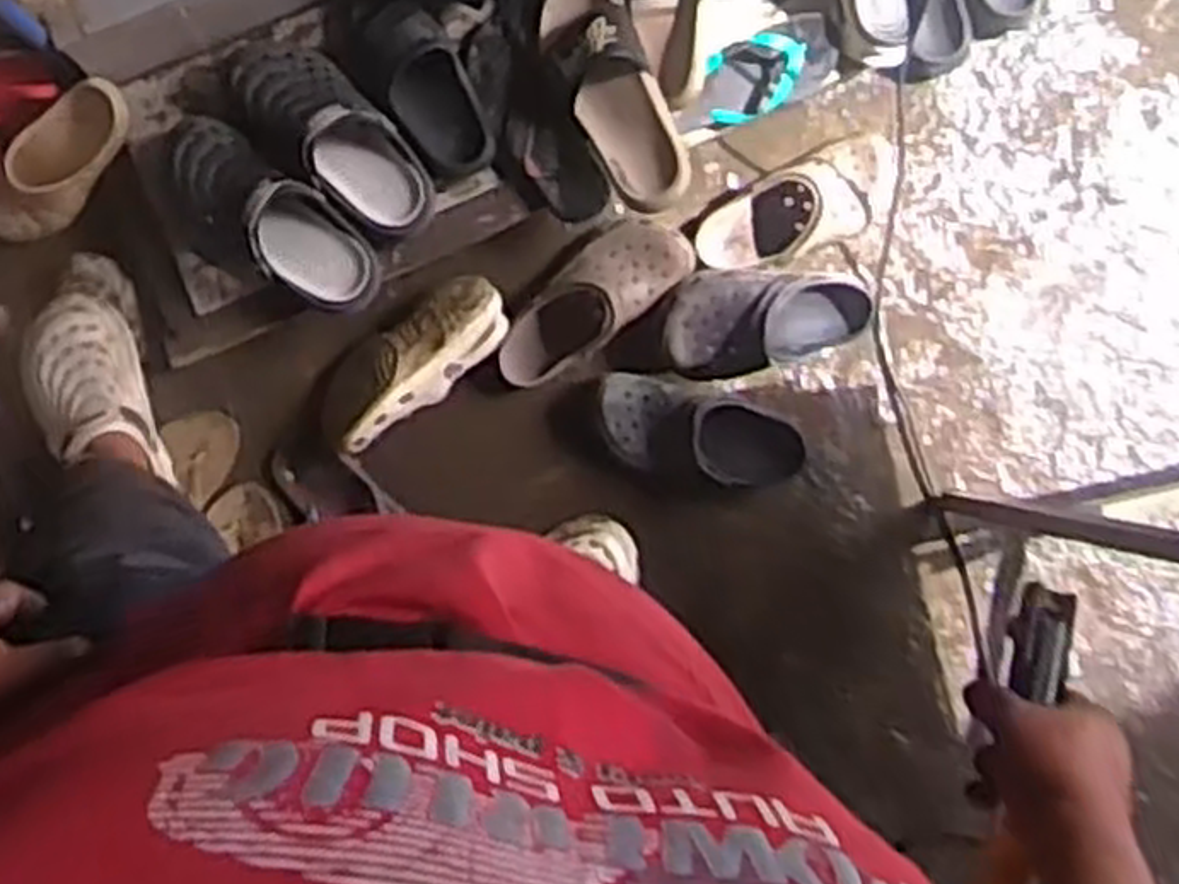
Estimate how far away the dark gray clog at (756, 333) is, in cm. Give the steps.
Edges: (664, 322), (871, 320)
Actual size ≈ 25.7 cm
Size in pixels = √((871 − 664)² + (322 − 320)²) = 207 px
Focal length ≈ 1280 px
Distance = focal length × actual size ÷ size in pixels = 1280 × 25.7 ÷ 207 = 158.9 cm
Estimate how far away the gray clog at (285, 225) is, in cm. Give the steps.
Edges: (164, 140), (370, 299)
Actual size ≈ 30.7 cm
Size in pixels = √((370 − 164)² + (299 − 140)²) = 260 px
Distance = focal length × actual size ÷ size in pixels = 1280 × 30.7 ÷ 260 = 151.1 cm
